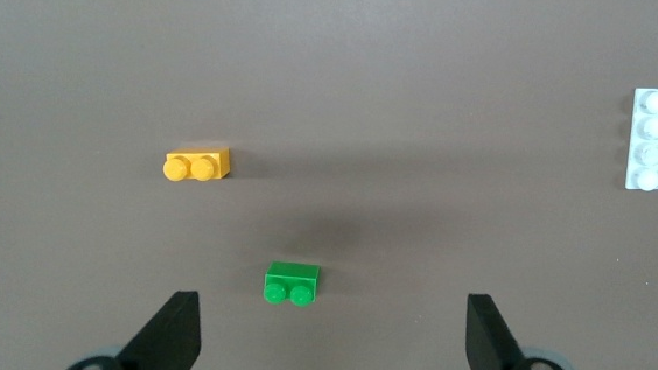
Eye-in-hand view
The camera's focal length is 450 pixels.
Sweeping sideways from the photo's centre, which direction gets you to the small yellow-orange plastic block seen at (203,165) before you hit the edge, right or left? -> left
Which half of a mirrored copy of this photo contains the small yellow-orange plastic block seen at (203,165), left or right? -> right
